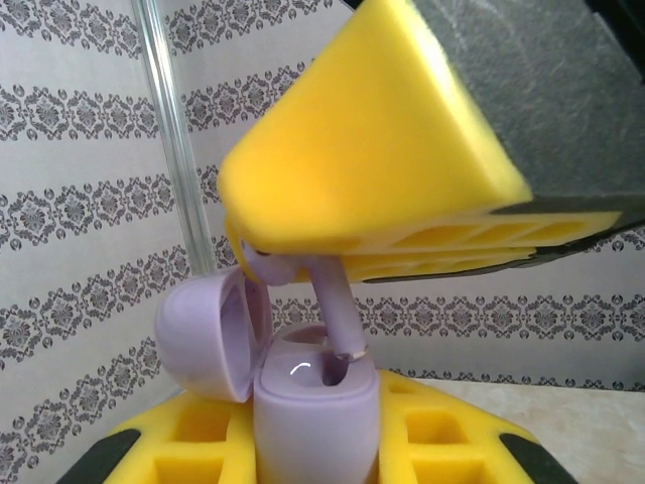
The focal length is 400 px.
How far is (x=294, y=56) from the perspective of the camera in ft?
2.07

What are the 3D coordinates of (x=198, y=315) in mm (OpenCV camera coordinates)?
(-19, 11, 63)

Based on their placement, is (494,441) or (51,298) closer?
(494,441)

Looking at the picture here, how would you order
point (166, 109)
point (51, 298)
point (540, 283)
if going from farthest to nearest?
point (166, 109), point (540, 283), point (51, 298)

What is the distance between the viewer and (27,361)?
496mm

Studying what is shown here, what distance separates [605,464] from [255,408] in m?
0.51

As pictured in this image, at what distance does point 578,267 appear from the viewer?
553 mm

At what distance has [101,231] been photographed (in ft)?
1.99

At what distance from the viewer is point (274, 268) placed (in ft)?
0.22

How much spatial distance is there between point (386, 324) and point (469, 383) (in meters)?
0.16

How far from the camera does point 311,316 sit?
74.1 centimetres

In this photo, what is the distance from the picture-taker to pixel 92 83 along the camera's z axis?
605mm

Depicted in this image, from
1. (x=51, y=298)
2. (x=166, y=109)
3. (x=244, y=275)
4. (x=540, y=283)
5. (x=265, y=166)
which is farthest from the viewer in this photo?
(x=166, y=109)

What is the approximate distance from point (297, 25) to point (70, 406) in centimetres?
65.0

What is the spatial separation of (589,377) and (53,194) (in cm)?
81.5

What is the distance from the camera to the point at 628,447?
0.42m

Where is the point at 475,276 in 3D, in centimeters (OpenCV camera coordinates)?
(24.7, 4.9, 61.1)

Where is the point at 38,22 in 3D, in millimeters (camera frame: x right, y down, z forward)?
(-380, -305, 538)

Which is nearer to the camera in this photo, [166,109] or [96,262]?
[96,262]

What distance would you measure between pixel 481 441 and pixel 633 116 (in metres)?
0.05

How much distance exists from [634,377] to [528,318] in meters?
0.16

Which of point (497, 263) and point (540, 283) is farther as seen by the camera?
point (540, 283)

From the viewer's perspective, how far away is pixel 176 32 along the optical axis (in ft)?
2.29
